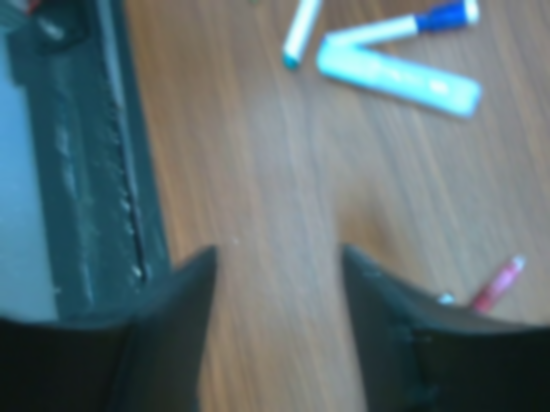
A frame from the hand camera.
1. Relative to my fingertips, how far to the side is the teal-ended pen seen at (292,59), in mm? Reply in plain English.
Measured left/right from the fingertips, the teal-ended pen seen at (292,59) sits 10 mm right.
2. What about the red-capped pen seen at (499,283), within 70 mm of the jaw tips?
no
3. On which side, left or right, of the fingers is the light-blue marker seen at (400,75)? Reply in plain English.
Measured against the claw, the light-blue marker seen at (400,75) lies right.
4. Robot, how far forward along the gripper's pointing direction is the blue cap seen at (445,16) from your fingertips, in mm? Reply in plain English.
Only counting the approach direction, the blue cap seen at (445,16) is forward of the fingertip plane by 180 mm.
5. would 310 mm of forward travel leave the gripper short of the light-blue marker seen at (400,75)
no
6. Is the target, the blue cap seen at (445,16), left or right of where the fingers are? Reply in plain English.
In the photo, the blue cap seen at (445,16) is found to the right of the gripper.
